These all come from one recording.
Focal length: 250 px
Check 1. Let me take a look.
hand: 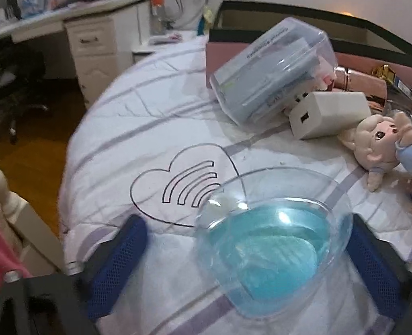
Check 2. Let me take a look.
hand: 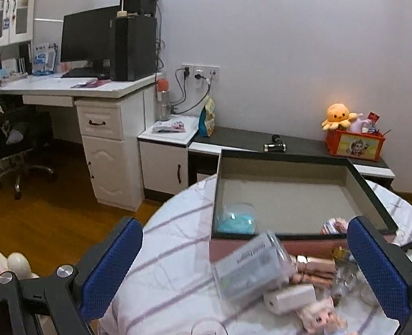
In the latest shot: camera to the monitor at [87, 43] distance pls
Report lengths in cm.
139.1

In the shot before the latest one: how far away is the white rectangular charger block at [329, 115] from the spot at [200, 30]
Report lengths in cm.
126.8

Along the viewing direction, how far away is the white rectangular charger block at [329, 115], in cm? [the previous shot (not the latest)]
14.1

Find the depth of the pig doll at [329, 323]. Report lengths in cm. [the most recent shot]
19.9

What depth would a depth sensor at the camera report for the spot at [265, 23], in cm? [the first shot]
36.7

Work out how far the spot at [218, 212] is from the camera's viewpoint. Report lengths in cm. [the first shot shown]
12.1

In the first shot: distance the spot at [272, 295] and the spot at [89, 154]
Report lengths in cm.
14.4

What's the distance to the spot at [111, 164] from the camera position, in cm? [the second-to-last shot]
15.3

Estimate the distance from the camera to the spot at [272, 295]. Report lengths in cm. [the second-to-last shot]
8.8

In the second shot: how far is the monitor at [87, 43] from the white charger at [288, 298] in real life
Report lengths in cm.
175.7

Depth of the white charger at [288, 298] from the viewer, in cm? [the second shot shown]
23.4

